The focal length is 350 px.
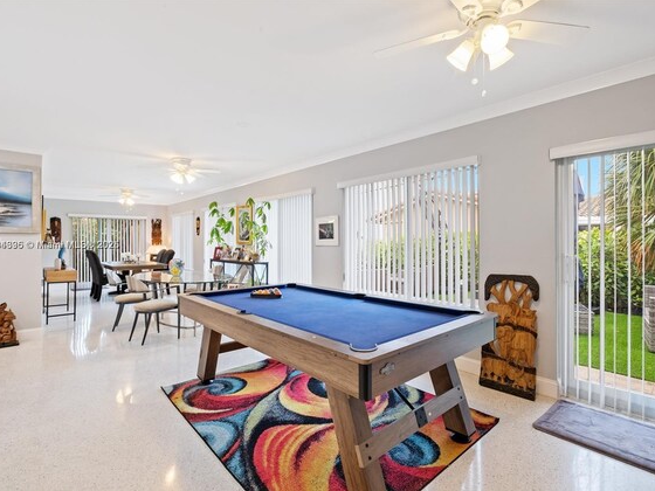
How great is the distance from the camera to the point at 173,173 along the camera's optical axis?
545cm

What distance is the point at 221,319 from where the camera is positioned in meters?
2.42

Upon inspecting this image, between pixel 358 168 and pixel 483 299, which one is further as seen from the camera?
pixel 358 168

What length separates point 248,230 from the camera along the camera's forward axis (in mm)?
6287

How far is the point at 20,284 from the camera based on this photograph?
4537 mm

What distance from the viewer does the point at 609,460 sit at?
1926mm

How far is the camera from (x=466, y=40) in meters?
1.97

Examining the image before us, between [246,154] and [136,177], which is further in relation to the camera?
[136,177]

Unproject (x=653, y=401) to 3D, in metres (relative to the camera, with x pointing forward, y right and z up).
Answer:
(2.32, 2.27, -1.08)

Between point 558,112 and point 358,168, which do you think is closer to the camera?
point 558,112

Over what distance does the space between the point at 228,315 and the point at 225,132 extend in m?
2.43

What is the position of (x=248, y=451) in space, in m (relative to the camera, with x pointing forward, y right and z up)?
(2.09, -0.46, -1.22)

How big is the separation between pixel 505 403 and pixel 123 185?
7.77 m

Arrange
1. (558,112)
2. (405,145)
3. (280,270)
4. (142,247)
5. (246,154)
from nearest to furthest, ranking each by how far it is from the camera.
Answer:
(558,112)
(405,145)
(246,154)
(280,270)
(142,247)

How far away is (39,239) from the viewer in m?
4.68

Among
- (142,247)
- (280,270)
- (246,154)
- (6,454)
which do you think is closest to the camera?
(6,454)

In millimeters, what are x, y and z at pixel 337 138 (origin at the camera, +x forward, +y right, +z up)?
(4123, 127, 1267)

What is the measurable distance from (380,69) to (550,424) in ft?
8.92

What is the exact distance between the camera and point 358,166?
4.38 meters

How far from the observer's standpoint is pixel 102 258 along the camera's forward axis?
10111 mm

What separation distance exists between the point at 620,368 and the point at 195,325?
4823 mm

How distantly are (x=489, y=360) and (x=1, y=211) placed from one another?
18.8 ft

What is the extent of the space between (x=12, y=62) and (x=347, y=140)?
116 inches
